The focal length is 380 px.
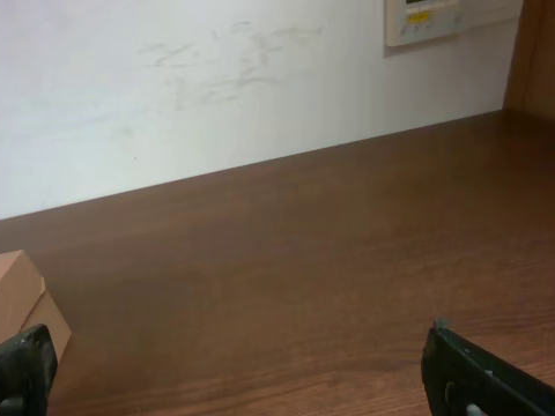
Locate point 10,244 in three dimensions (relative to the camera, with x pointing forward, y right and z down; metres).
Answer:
(0.495, -0.378, 0.052)

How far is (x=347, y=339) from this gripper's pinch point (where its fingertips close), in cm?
23.0

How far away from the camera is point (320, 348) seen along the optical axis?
0.298 metres

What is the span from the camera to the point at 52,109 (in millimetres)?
524

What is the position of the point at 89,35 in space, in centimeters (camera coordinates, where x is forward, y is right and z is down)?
(49.5, -26.1, -24.1)

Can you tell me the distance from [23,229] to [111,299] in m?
0.276

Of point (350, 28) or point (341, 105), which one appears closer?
point (350, 28)

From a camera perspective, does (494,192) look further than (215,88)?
No

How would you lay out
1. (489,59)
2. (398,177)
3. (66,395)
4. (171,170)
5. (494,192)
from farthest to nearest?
(489,59), (171,170), (398,177), (494,192), (66,395)

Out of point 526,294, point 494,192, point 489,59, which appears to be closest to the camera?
point 526,294

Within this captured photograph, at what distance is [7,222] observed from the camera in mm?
560

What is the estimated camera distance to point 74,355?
0.312 m

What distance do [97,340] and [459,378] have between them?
32.7 centimetres

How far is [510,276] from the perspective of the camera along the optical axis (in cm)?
34.6

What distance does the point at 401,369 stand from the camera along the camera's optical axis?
0.907 feet

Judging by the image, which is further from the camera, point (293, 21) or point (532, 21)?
point (532, 21)

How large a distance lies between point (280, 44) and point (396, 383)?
0.479 metres

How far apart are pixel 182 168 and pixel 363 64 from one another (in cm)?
33.7

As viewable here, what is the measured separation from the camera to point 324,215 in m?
0.466

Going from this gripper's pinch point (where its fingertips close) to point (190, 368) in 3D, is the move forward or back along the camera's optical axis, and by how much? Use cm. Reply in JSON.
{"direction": "forward", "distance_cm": 19.7}

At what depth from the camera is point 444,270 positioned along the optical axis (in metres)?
0.359

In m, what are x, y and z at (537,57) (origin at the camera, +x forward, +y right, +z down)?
(0.636, 0.410, -0.240)

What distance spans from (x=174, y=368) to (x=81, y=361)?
8.7cm

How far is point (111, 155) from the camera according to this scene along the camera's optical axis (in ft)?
1.889

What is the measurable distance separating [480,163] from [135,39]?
508mm

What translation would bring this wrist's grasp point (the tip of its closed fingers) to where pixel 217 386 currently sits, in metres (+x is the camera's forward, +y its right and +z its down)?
(0.181, -0.035, 0.098)

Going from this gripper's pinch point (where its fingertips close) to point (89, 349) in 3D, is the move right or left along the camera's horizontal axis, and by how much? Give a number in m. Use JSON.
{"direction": "left", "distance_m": 0.157}
